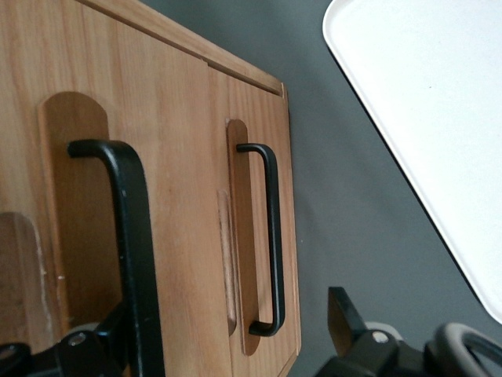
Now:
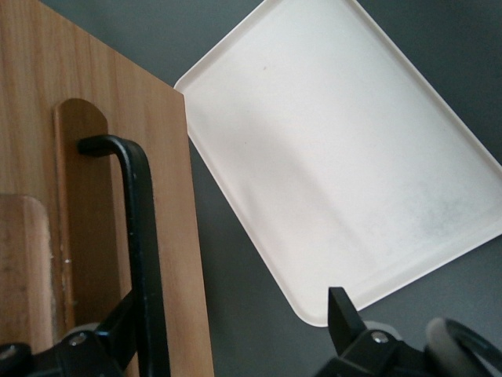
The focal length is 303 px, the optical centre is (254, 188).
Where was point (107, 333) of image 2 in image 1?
on the gripper
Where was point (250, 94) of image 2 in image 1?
[447, 17]
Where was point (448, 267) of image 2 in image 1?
out of view
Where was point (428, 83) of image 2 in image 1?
out of view
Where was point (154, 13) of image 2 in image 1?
out of view
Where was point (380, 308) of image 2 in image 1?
out of view
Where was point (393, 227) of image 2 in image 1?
out of view
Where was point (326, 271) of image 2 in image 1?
out of view
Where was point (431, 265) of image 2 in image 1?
out of view
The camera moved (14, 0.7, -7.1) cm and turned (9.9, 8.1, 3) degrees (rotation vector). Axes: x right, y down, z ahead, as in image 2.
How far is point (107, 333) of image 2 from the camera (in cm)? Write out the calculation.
Same point in image 1: it moves with the camera, so can't triangulate
Depth: about 10.5 cm
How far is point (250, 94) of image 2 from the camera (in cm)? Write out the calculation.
Same point in image 1: (447, 17)
Lens distortion: small
With the camera's turn undone = (447, 17) rotated by (-9.9, -8.1, -3) degrees = (373, 82)
Shift in x = 373 - 250 = 123 px
Pixels from centre = 373 - 254 = 119 px
Depth = (focal length * move right - pixels from centre * move ahead) / shift = (303 * 14 - 119 * (-7.1)) / 123 = (4242 - (-844.9)) / 123 = 5086.9 / 123 = 41.4 cm
